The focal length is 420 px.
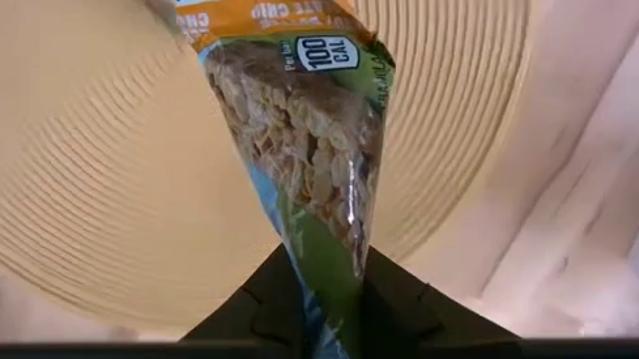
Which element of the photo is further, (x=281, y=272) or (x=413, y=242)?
(x=413, y=242)

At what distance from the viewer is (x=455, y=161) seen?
0.812 feet

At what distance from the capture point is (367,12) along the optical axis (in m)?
0.221

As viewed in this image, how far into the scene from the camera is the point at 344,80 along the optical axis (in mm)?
77

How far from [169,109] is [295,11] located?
166 millimetres

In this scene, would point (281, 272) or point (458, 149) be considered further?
point (458, 149)

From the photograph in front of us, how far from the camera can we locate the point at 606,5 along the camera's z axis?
0.763ft

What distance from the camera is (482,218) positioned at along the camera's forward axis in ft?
0.854

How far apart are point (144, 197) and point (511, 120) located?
212 mm

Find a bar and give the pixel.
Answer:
(294,106)

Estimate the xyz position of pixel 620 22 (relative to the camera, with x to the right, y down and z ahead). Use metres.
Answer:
(0.159, -0.083, 0.236)

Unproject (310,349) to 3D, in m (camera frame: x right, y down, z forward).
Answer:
(-0.002, 0.031, 0.077)

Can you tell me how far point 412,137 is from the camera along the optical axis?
241 millimetres

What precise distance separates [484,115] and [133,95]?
19.2cm

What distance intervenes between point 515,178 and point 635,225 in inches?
3.32

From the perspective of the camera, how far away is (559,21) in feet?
0.764

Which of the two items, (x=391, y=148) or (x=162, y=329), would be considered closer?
(x=391, y=148)

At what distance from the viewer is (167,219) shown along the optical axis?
0.243m
